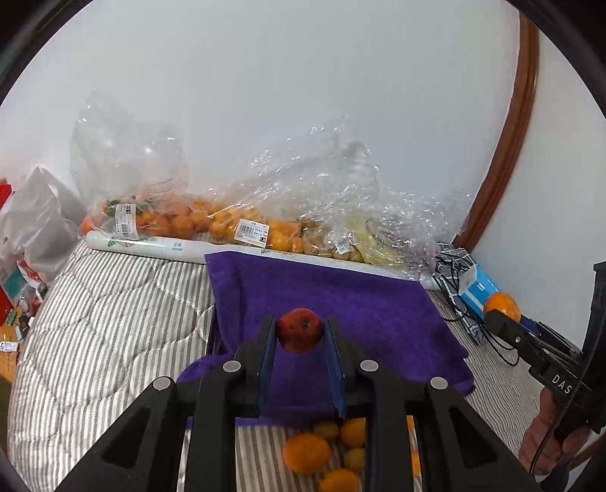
- camera distance difference the purple towel @ <341, 298> vs the striped bed @ <113, 322>: 13.6 centimeters
- line length the small red apple @ <299, 330> to the striped bed @ <113, 322>: 24.1 centimeters
- more distant of the surface at <452, 181> / the small red apple @ <299, 330>: the surface at <452, 181>
- spatial distance the surface at <449, 181> to the purple towel @ <341, 298>: 45.9 centimeters
- camera-to-surface at <449, 181> distance: 49.8 centimeters
